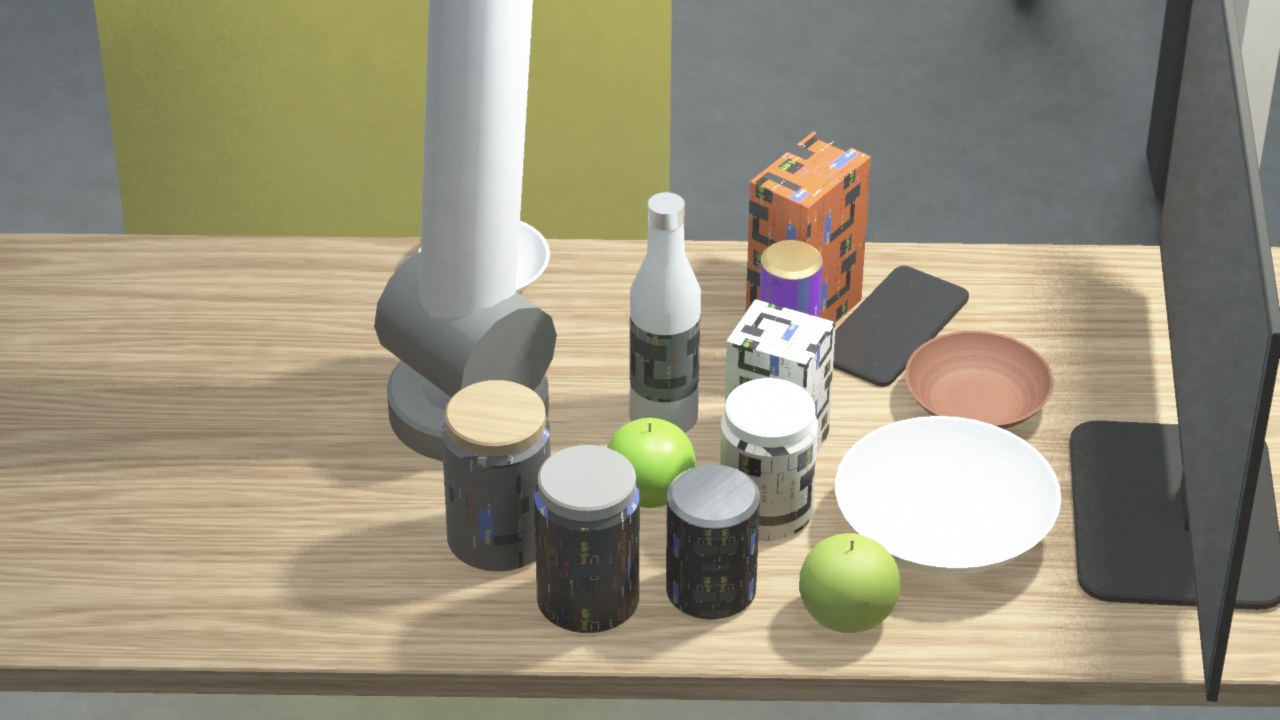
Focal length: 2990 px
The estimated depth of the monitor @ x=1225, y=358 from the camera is 223 cm.
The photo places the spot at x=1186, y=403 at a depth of 244 cm.
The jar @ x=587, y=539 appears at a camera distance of 234 cm.
